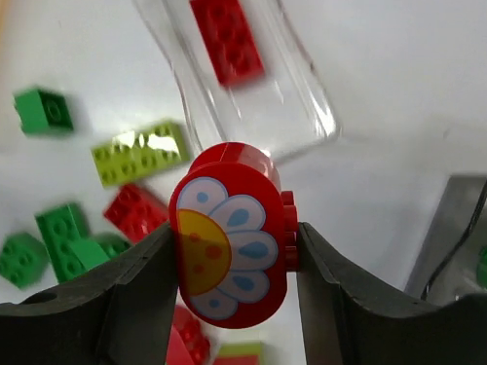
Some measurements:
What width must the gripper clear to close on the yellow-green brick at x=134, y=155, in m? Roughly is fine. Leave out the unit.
0.03

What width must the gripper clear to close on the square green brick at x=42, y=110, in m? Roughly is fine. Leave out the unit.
0.03

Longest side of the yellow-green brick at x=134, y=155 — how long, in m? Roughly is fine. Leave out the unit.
0.07

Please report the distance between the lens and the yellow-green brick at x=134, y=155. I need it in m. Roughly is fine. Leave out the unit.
0.27

